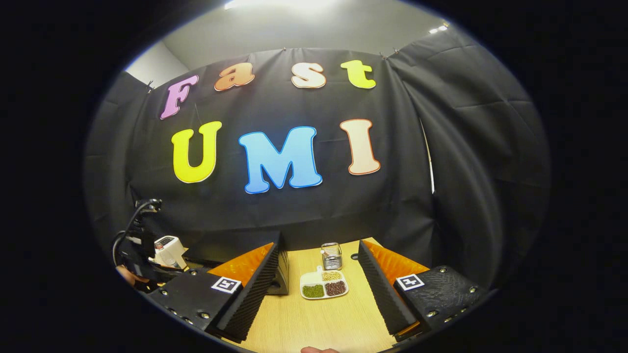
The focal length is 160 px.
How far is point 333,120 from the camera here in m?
0.761

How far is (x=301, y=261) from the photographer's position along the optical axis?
60.4cm

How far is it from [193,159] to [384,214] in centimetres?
106.1

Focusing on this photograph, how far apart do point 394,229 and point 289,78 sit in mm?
1167

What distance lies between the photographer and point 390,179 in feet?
2.609

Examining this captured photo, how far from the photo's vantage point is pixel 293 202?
0.703m

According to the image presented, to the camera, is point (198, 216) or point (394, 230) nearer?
point (198, 216)

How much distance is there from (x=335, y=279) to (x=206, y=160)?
0.798m

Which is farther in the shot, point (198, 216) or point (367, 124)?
point (367, 124)

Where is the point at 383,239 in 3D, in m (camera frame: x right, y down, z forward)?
(0.391, 0.384, 0.777)

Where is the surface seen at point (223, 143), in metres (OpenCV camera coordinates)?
(-0.442, -0.198, 0.648)

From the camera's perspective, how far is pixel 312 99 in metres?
0.753

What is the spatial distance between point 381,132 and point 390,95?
35.2 centimetres

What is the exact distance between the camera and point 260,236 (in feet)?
1.709

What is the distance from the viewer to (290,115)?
0.726 meters

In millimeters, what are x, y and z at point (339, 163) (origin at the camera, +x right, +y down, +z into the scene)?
(119, -89, 750)

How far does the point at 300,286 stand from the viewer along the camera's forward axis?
41.8 cm

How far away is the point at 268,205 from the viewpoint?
2.241 feet

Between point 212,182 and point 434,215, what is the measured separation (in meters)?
1.278

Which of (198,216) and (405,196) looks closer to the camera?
(198,216)

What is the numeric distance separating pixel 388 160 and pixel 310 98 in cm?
57.7
